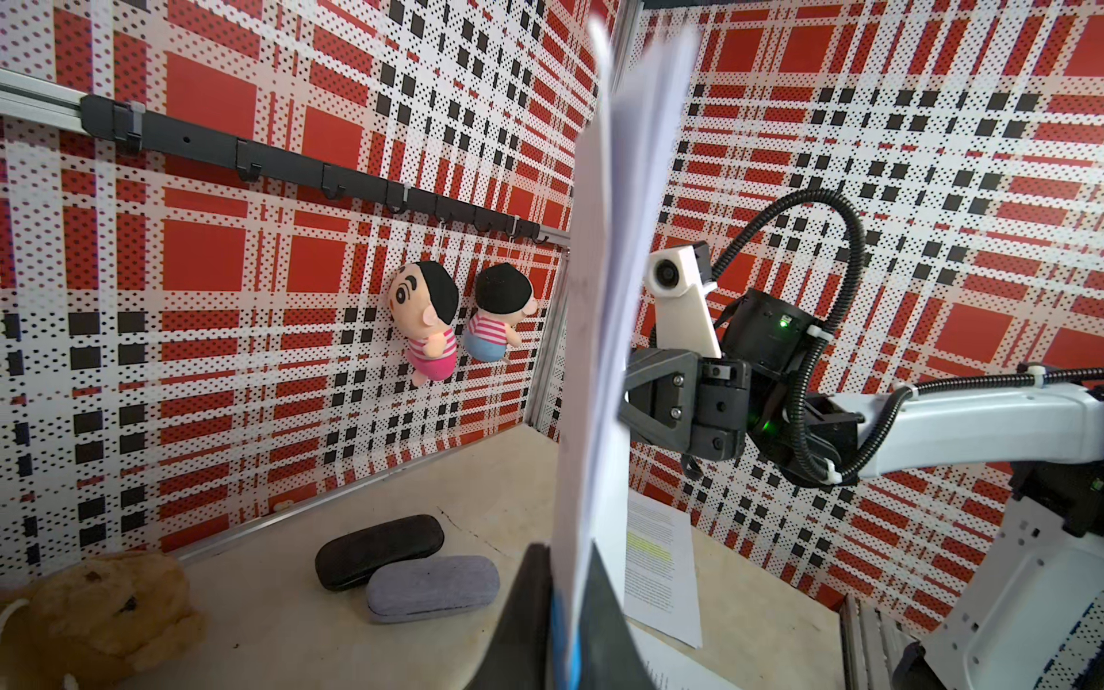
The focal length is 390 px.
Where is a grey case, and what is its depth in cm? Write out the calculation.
Location: (443, 585)
Endpoints: (367, 596), (498, 578)
Size in pixels = sqrt((498 - 367)^2 + (596 - 578)^2) = 132 px
Physical size: about 15.6 cm
Depth = focal length * physical size / size in pixels = 390 * 15.6 / 132 = 46.1 cm
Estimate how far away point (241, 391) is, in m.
0.502
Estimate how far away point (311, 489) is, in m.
0.639
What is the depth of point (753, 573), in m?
0.696
